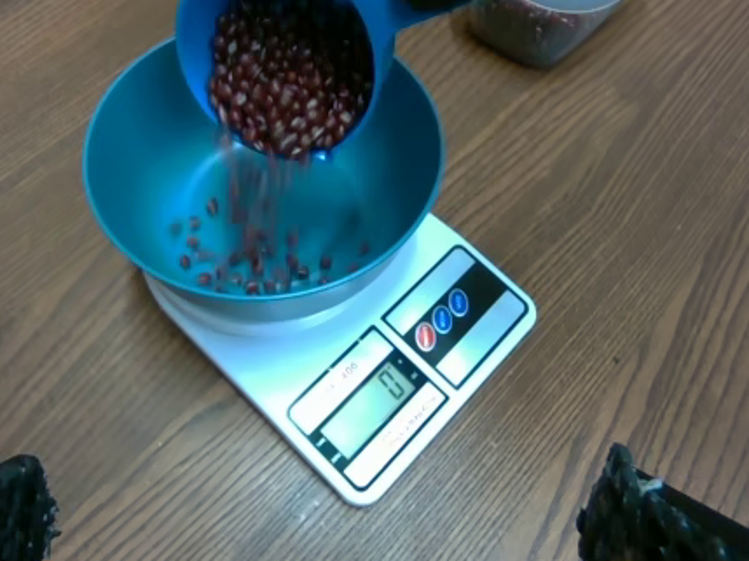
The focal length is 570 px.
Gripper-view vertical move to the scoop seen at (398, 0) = up
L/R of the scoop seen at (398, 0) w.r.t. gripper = right
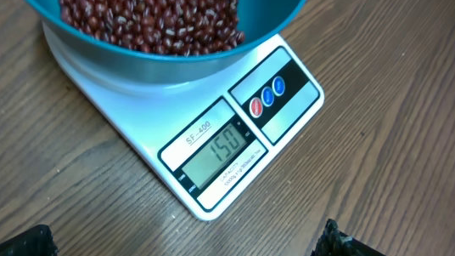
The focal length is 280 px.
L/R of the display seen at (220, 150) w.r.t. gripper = right
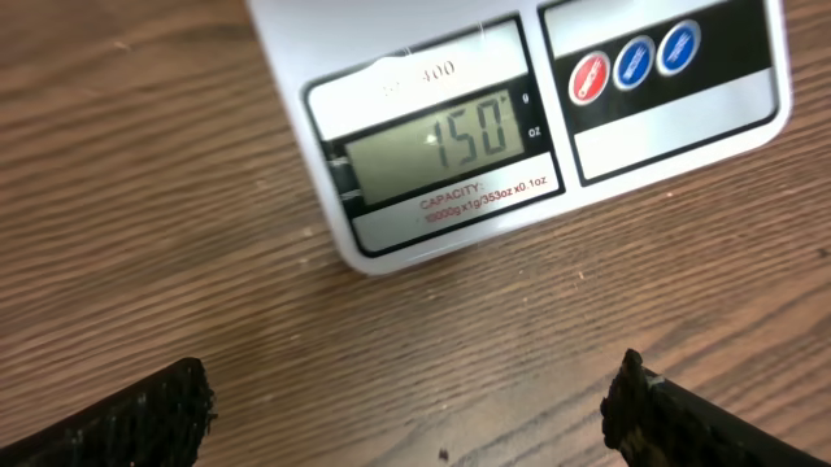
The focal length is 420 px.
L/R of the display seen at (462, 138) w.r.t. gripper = right
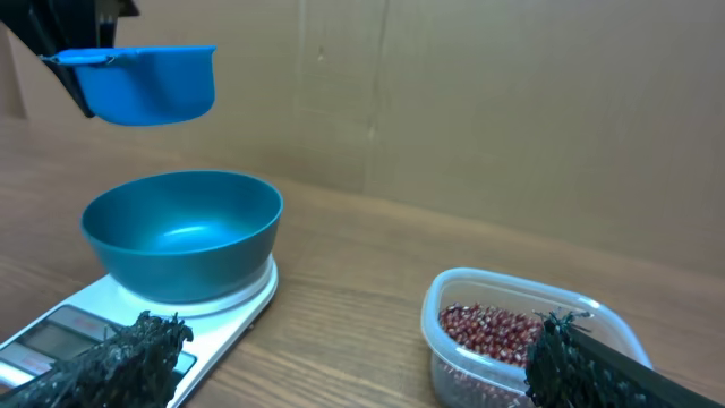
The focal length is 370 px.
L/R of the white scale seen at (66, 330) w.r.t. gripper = left
